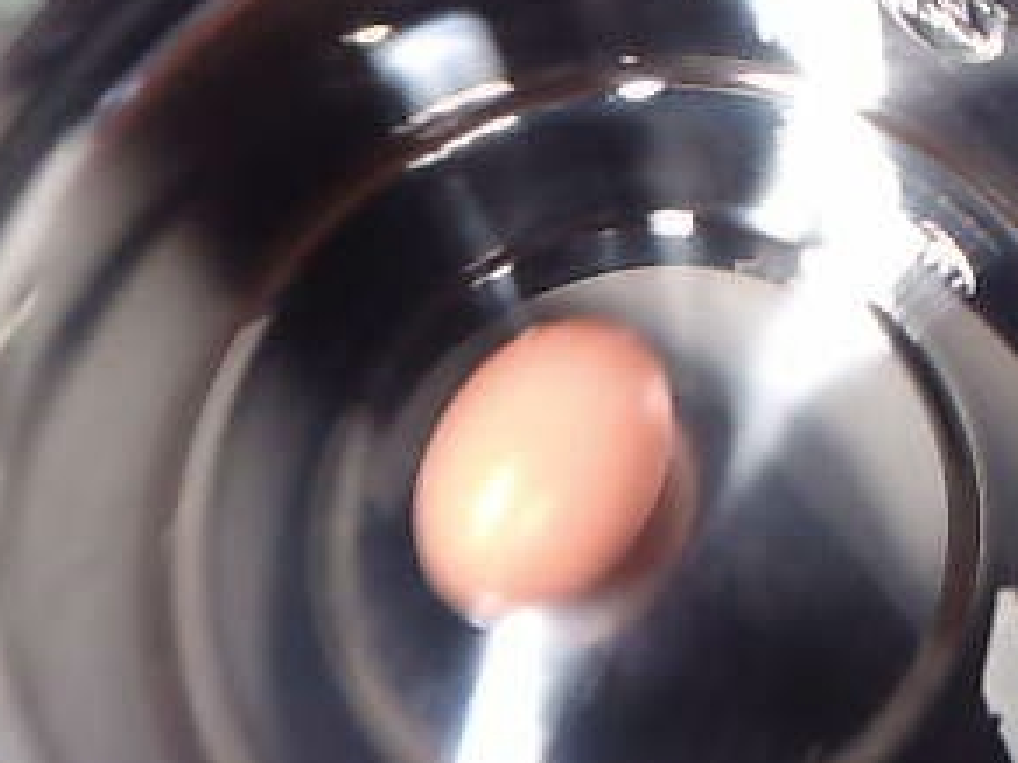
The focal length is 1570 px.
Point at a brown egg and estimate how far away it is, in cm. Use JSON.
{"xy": [547, 463], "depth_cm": 27.7}
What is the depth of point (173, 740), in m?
0.271
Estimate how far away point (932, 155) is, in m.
0.282
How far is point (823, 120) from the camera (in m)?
0.295
